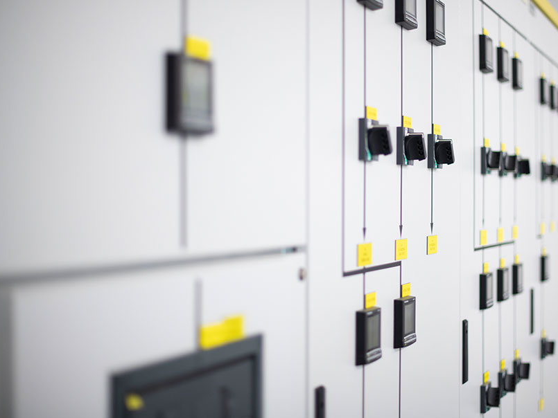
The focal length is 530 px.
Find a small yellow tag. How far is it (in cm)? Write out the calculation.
Location: (221, 332)
Opposite edges: (199, 341), (242, 323)
Size in pixels = √((242 - 199)² + (341 - 323)²) = 47 px
Actual size ≈ 5.9 cm
Distance = focal length · actual size / size in pixels = 530 · 5.9 / 47 = 66.5 cm
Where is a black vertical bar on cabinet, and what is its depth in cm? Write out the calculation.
Location: (464, 351)
Opposite edges: (464, 320), (464, 383)
Size in pixels = 383 - 320 = 63 px
Actual size ≈ 14.3 cm
Distance = focal length · actual size / size in pixels = 530 · 14.3 / 63 = 120.3 cm
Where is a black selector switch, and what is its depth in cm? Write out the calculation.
Location: (373, 140)
Opposite edges: (371, 119), (375, 160)
Size in pixels = √((375 - 371)² + (160 - 119)²) = 41 px
Actual size ≈ 6.8 cm
Distance = focal length · actual size / size in pixels = 530 · 6.8 / 41 = 87.9 cm
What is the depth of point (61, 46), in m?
0.556
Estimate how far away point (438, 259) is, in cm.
111.0
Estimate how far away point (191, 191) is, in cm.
64.1
